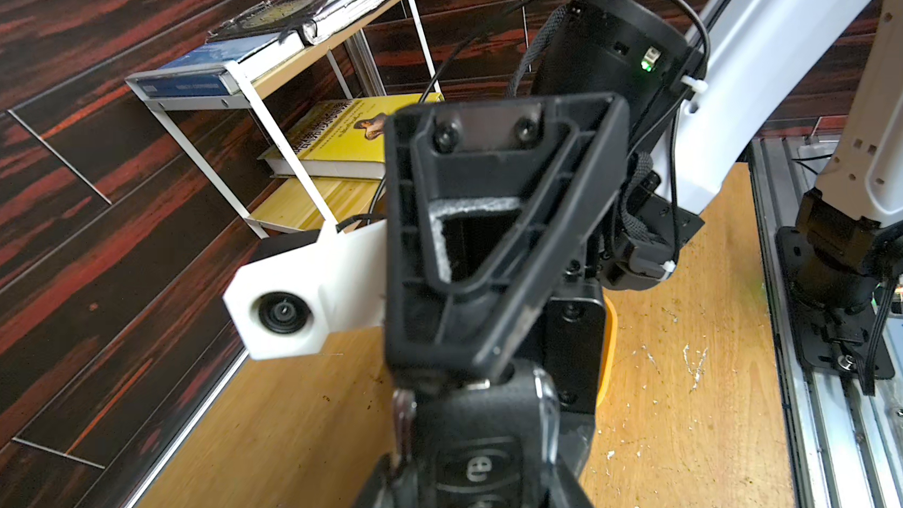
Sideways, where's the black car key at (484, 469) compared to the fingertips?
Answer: 4mm right
